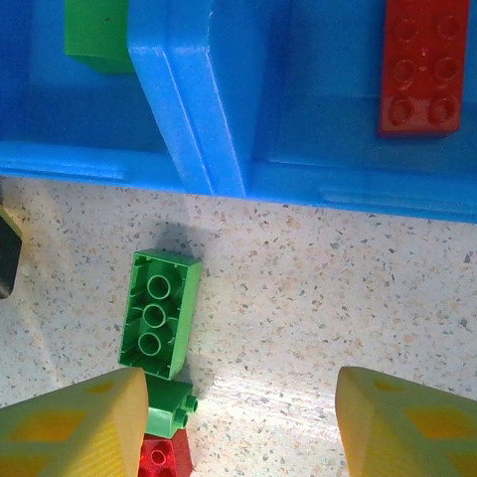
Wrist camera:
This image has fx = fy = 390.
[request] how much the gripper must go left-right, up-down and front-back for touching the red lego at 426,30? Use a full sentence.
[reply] The move is 3.1 inches to the right, 3.2 inches up and 4.5 inches forward.
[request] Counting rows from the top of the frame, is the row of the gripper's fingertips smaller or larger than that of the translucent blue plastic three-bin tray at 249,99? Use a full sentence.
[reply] The row number is larger for the gripper's fingertips.
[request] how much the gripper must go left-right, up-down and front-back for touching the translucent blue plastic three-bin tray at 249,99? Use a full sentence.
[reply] The move is 0.1 inches to the right, 2.2 inches up and 3.0 inches forward.
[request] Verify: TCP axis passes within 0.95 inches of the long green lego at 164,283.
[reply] No.
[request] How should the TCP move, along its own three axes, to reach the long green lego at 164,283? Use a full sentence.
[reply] It's 1.6 inches to the left, 1.6 inches down and 4.4 inches forward.
